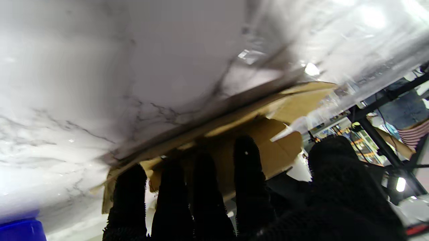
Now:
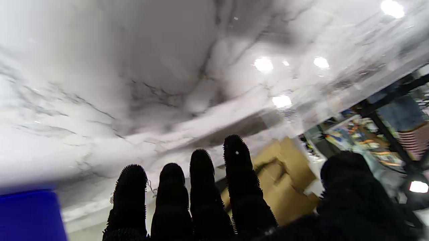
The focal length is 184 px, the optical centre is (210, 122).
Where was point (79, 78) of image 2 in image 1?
[72, 103]
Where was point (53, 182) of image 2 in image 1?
[37, 210]
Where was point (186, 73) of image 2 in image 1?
[200, 90]
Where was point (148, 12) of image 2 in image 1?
[168, 22]
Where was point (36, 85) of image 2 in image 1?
[15, 114]
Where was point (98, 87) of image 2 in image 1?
[96, 111]
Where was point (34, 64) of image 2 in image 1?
[11, 89]
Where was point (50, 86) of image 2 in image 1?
[36, 114]
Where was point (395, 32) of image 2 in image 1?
[400, 42]
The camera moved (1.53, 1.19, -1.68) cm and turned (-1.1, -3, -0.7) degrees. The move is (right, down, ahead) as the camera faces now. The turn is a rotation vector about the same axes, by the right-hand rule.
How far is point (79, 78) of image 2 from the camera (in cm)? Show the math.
Same point in image 1: (72, 103)
Lens distortion: small
Corrected for the turn = (72, 103) rotated by (1.1, 3, 0.7) degrees = (86, 99)
Parallax in y = 99 - 78 = 21 px
Pixels from centre = 99 - 122 = -23 px
Depth = (focal length · move down - pixels from centre · move ahead) / parallax = (184 · 1.19 - (-23) · (-1.68)) / 21 = (218.96 - 38.64) / 21 = 180.32 / 21 = 8.6 cm
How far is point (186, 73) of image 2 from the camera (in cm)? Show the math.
Same point in image 1: (200, 90)
Lens distortion: small
Corrected for the turn = (200, 90) rotated by (1.1, 3, 0.7) degrees = (210, 86)
Parallax in x = 210 - 186 = 24 px
Pixels from centre = 210 - 210 = 0 px
Depth = (focal length · move right - pixels from centre · move ahead) / parallax = (184 · 1.53 - 0 · (-1.68)) / 24 = (281.52 - 0) / 24 = 281.52 / 24 = 11.7 cm
